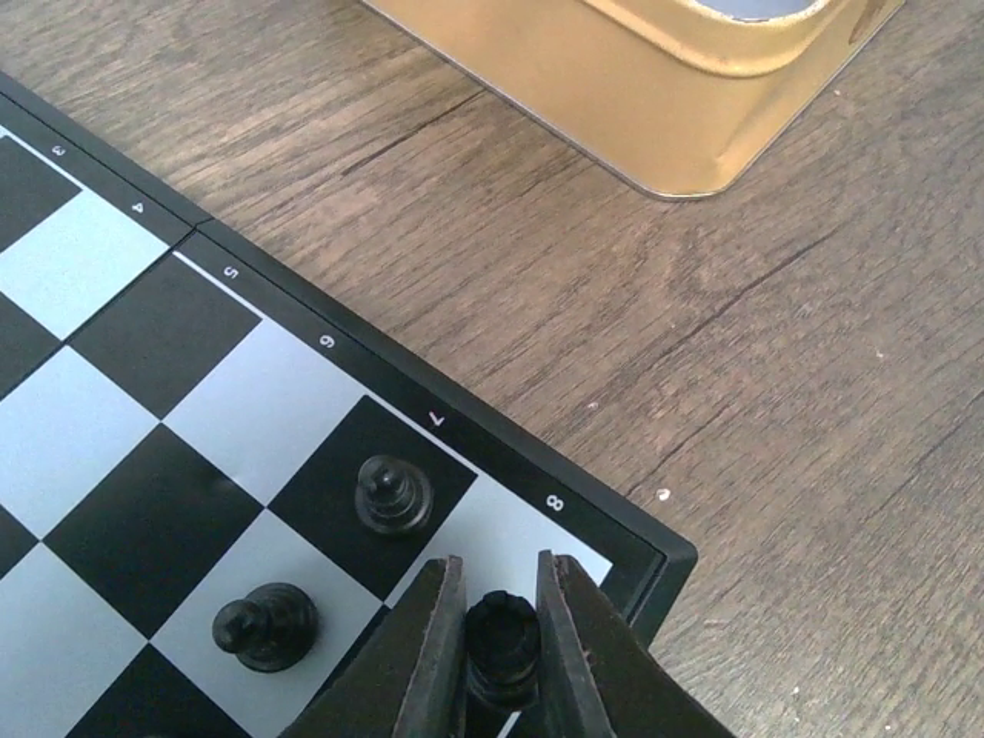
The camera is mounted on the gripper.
in-plane offset from the gripper axis to the board at pixel x=455, y=432: Left: 0.010 m, then up: 0.004 m.
the gold tin at pixel x=615, y=77 side-to-side offset from the jaws: Right: 0.030 m.
axial distance tip to the gold tin at pixel x=615, y=77: 0.103 m.
the board at pixel x=455, y=432 forward offset from fingertips along the gripper's pointing direction: 0.043 m.
